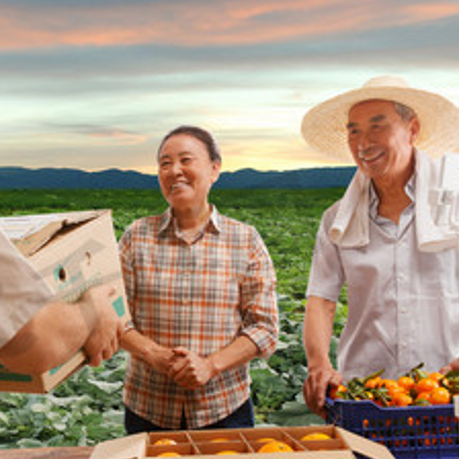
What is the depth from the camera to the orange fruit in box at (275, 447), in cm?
222.5
